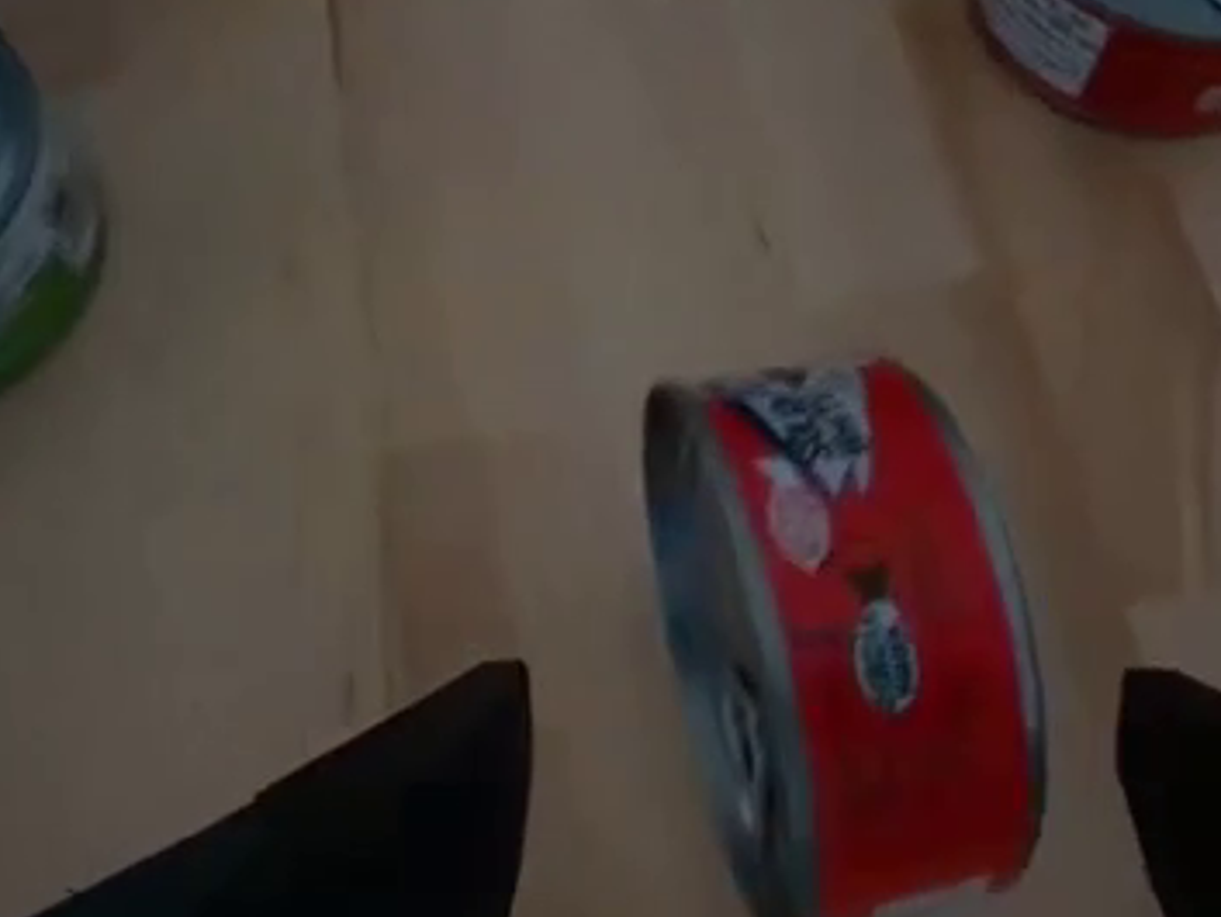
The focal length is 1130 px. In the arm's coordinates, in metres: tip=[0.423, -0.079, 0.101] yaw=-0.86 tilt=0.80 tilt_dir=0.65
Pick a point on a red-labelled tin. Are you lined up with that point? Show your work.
Red-labelled tin: at (849, 641)
Going straight down, the gripper lands at: (822, 773)
Error right in the picture ~ 0.003 m
Error up in the picture ~ 0.014 m
Picture right, in the arm's axes = (cos(yaw), sin(yaw)) = (cos(-0.86), sin(-0.86)) = (0.652, -0.758)
Picture up, in the arm's axes = (-sin(yaw), cos(yaw)) = (0.758, 0.652)
Move = error right * picture right + error up * picture up = 0.003 * (0.652, -0.758) + 0.014 * (0.758, 0.652) = (0.013, 0.007) m
New position = tip + move = (0.423, -0.079) + (0.013, 0.007) = (0.436, -0.072) m
Length of the move = sqrt(0.013**2 + 0.007**2) = 0.015 m
Lined up (within 0.02 m)? 0.015 < 0.02, so yes
